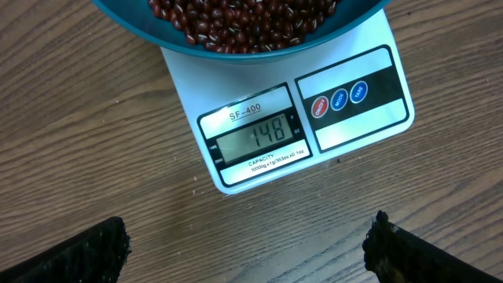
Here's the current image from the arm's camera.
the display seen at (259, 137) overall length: 51 millimetres
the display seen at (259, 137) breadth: 18 millimetres
